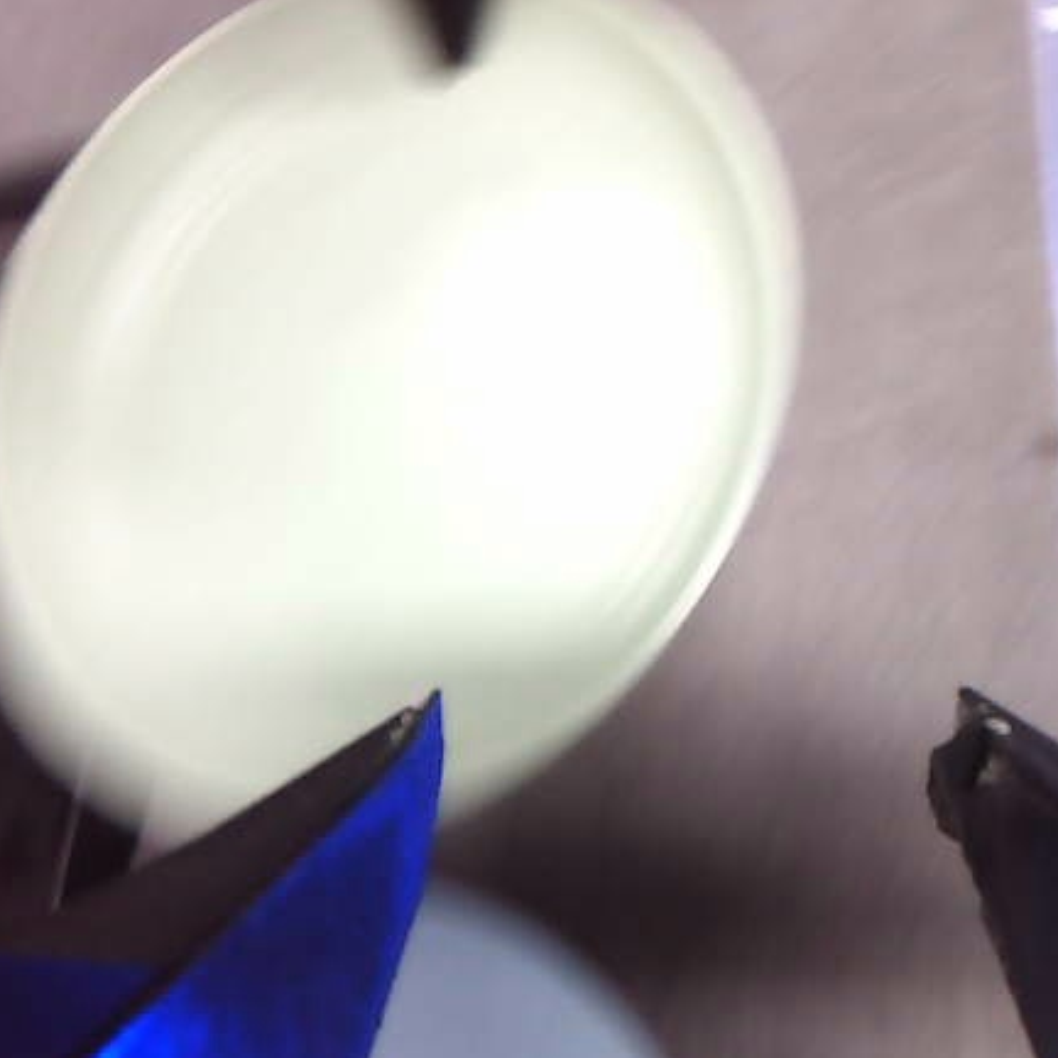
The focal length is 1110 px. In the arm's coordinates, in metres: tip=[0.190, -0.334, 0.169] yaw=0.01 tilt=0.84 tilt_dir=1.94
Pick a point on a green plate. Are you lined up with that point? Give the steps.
Green plate: pixel (361, 407)
Going straight down, the gripper lands at: (944, 864)
Gap right in the picture ≈ -0.107 m
Gap up in the picture ≈ 0.097 m
Picture right, in the arm's axes = (cos(yaw), sin(yaw)) = (cos(0.01), sin(0.01)) = (1.000, 0.010)
Picture up, in the arm's axes = (-sin(yaw), cos(yaw)) = (-0.010, 1.000)
Move = gap right × picture right + gap up × picture up = -0.107 × (1.000, 0.010) + 0.097 × (-0.010, 1.000) = (-0.108, 0.096) m
Goal = tip + move = (0.190, -0.334) + (-0.108, 0.096) = (0.082, -0.238) m
Distance to move = √((-0.108)² + 0.096²) = 0.144 m
Lined up (within 0.02 m)? 0.144 ≥ 0.02, so no
